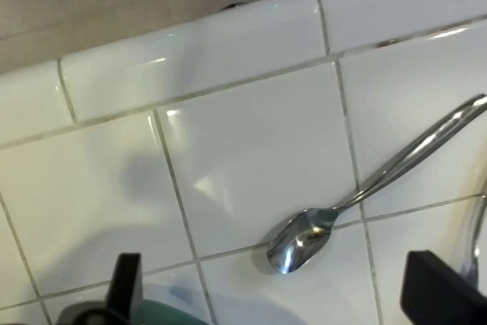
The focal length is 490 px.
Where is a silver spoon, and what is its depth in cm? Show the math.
Position in the image: (301, 240)
Opposite edges: (270, 264), (449, 112)
Span in pixels = sqrt((449 - 270)**2 + (264 - 112)**2) = 235 px
Real span ~ 14.3 cm
Depth = focal length * real span / span in pixels = 490 * 14.3 / 235 = 29.8 cm
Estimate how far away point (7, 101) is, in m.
0.303
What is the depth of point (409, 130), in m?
0.301
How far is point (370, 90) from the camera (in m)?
0.295
